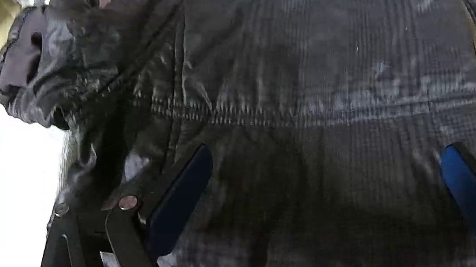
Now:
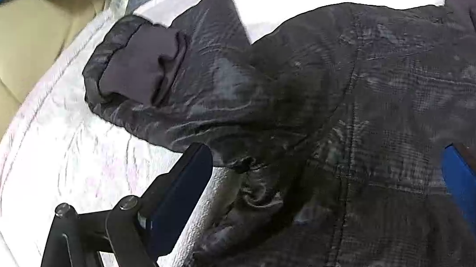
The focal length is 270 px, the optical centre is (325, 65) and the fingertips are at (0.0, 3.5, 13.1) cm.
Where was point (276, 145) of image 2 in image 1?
[88, 88]
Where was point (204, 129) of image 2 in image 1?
[39, 89]
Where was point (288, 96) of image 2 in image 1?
[91, 29]
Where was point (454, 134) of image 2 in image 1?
[336, 34]
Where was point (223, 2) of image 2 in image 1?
out of view
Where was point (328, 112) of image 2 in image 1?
[149, 37]
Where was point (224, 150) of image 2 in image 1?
[45, 106]
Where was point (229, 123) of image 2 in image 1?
[50, 75]
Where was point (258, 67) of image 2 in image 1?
[78, 10]
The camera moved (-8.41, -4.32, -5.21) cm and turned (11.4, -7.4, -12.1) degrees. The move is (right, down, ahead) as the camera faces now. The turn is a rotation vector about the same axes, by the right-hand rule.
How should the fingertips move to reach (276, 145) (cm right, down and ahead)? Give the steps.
In image 1: (88, 88)
Lens distortion: too large to triangulate
Estimated depth ≈ 17.3 cm
Right of the camera ≈ -3.3 cm
Down from the camera ≈ 5.3 cm
Offset = (right, down, depth) − fingertips = (-3.3, 5.3, 17.3) − (0.0, 3.5, 13.1) = (-3.3, 1.8, 4.2) cm
Would the fingertips close on that exact spot? no
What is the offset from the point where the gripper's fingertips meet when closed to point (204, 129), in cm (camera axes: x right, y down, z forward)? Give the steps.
In image 1: (39, 89)
Lens distortion: too large to triangulate
Estimated depth ≈ 17.1 cm
Right of the camera ≈ -8.5 cm
Down from the camera ≈ 4.5 cm
Offset = (right, down, depth) − fingertips = (-8.5, 4.5, 17.1) − (0.0, 3.5, 13.1) = (-8.5, 1.0, 4.0) cm
Would the fingertips close on that exact spot? no
